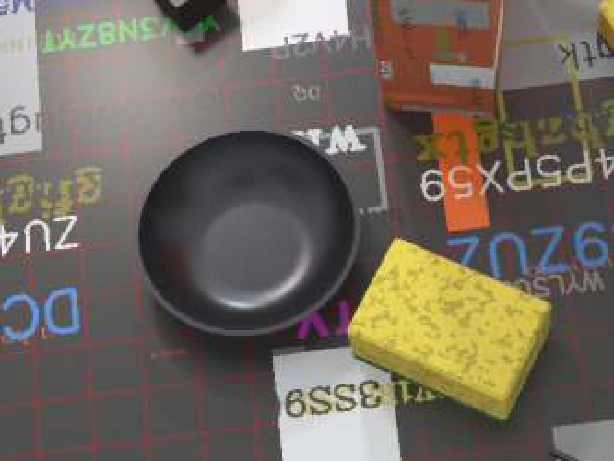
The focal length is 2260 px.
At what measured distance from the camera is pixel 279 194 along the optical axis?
1214mm

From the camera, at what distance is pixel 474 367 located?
112.8 cm

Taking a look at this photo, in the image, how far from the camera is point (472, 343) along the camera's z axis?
3.718 ft

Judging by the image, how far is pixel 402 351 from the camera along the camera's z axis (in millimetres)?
1135

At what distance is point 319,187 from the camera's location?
120.3 centimetres

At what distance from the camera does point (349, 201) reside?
46.63 inches

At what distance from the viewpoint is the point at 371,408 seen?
1.166m

